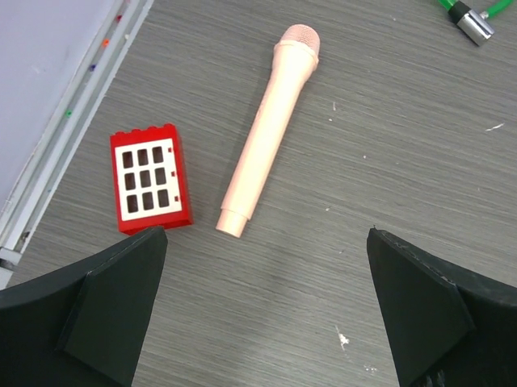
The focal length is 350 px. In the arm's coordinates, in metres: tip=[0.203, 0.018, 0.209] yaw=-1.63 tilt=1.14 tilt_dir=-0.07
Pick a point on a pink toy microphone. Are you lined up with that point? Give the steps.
Pink toy microphone: pixel (296, 48)
Going straight down, the gripper lands at: (259, 268)
Error right in the image: about 0.035 m
Error up in the image: about 0.216 m
Image right, in the arm's axes = (cos(yaw), sin(yaw)) = (cos(-1.63), sin(-1.63)) = (-0.059, -0.998)
Image up, in the arm's axes = (-sin(yaw), cos(yaw)) = (0.998, -0.059)
Move = error right * image right + error up * image up = 0.035 * (-0.059, -0.998) + 0.216 * (0.998, -0.059) = (0.214, -0.048) m
New position = tip + move = (0.203, 0.018) + (0.214, -0.048) = (0.417, -0.030) m
Distance to move = sqrt(0.214^2 + (-0.048)^2) = 0.219 m
Lined up (within 0.02 m)? 0.219 >= 0.02, so no
